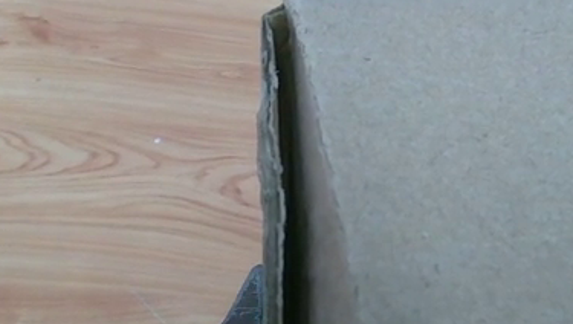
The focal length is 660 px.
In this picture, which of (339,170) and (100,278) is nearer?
(339,170)

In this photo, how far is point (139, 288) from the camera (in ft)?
0.839

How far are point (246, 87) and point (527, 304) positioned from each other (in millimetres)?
259

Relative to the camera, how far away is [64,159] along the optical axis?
0.292m

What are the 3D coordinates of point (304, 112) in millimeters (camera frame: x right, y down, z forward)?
(3, -8, 105)

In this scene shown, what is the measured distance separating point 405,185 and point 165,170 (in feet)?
0.697

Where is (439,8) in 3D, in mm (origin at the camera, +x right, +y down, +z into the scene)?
(27, -27, 117)

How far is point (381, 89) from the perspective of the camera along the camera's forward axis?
0.339ft

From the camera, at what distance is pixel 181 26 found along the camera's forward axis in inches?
13.83

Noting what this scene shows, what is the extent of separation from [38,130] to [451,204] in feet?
0.823

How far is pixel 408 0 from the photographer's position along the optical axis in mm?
118

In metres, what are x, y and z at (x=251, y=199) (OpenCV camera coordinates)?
(-0.015, 0.017, 0.286)

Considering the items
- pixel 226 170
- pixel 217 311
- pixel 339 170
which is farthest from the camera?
pixel 226 170

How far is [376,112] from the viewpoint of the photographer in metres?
0.100

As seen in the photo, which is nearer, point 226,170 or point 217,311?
point 217,311

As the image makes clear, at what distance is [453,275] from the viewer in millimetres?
82

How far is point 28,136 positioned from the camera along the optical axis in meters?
0.298

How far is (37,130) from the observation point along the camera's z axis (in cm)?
30.1

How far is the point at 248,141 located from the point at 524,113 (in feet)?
0.698

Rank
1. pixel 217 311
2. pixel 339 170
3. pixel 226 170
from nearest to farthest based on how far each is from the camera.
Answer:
pixel 339 170 → pixel 217 311 → pixel 226 170

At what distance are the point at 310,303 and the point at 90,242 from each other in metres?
0.190
